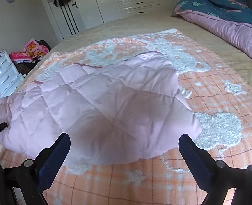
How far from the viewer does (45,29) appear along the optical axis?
243.8 centimetres

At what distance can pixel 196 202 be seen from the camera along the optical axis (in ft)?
0.476

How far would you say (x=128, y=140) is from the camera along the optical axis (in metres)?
0.175

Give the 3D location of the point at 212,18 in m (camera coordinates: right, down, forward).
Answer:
(0.532, -0.504, 0.566)

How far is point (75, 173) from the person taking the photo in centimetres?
23.7

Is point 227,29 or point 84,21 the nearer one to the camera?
point 227,29

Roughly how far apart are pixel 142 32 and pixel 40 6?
319.0 centimetres

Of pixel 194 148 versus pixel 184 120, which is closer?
pixel 194 148

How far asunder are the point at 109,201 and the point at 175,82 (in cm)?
22.5

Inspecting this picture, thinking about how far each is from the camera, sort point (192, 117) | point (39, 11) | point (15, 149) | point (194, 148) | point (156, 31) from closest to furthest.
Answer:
point (194, 148) → point (192, 117) → point (15, 149) → point (156, 31) → point (39, 11)

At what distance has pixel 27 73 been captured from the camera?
4.691 ft

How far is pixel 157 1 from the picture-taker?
204.9 cm

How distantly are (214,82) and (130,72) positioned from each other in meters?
0.234

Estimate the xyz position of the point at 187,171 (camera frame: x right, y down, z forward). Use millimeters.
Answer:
(103, 117, 187)

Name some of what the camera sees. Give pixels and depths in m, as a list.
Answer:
- orange checked fleece blanket (224, 129): 0.207 m
- pale pink quilted padded garment (104, 111): 0.225 m

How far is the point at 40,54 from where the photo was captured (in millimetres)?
1871

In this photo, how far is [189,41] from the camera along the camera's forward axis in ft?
1.814

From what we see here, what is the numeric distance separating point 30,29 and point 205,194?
10.485 feet
